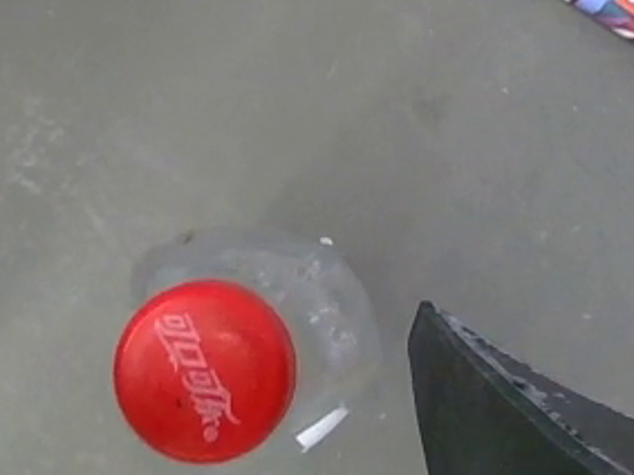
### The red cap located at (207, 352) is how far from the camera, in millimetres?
138

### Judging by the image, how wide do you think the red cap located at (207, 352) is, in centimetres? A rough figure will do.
3

